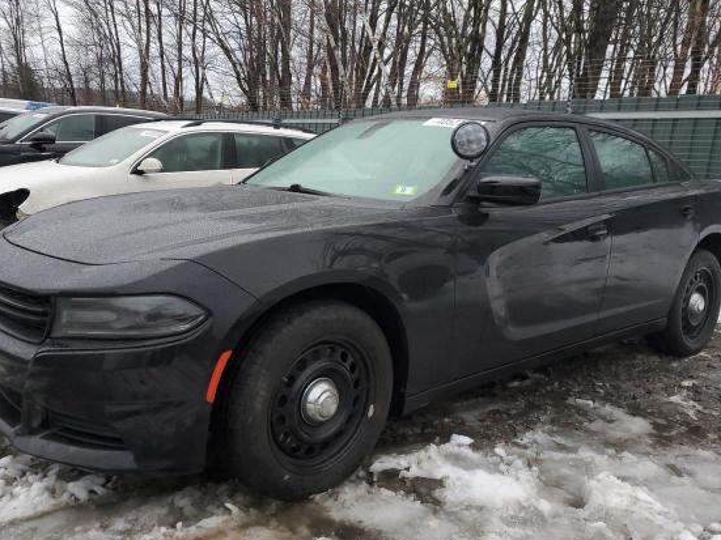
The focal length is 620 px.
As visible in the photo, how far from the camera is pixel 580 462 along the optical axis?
2742mm

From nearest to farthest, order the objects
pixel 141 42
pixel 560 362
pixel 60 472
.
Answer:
pixel 60 472, pixel 560 362, pixel 141 42

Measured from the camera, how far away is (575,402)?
3432 millimetres

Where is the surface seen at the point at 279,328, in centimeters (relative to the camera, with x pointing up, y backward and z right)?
(-20, -213, -28)

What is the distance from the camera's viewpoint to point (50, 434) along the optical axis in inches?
79.7

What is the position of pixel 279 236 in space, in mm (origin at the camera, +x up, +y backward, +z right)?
(120, -2184, -285)

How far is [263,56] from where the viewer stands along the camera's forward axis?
24546 mm

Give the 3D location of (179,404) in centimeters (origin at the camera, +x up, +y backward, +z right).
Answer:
(-42, -195, -57)

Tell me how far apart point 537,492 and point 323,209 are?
56.2 inches

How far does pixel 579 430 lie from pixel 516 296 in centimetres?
78

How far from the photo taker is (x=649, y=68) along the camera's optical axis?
13.3m

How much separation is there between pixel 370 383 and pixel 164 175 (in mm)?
4463

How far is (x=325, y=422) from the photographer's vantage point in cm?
235

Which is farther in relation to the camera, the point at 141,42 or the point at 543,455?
the point at 141,42

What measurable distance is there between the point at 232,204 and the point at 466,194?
3.39ft

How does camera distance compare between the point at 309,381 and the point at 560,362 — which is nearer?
the point at 309,381

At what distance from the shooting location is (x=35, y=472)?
7.91 ft

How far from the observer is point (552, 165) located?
10.8ft

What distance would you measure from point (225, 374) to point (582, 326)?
6.76 ft

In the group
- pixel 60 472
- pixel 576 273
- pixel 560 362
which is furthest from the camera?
pixel 560 362

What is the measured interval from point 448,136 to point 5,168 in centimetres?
541

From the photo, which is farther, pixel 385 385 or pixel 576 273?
pixel 576 273

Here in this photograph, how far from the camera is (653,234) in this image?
12.0 ft
